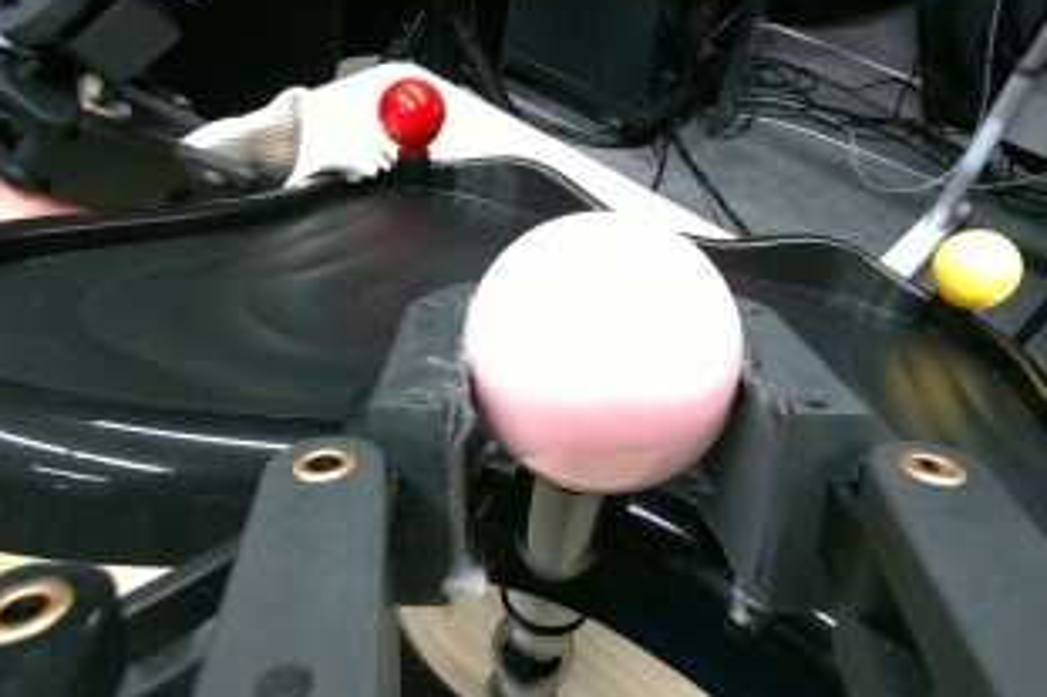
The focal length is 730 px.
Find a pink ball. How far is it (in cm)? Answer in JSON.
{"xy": [604, 348], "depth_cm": 8.2}
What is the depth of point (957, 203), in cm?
155.4
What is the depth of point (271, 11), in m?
1.32
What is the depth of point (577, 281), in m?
0.09
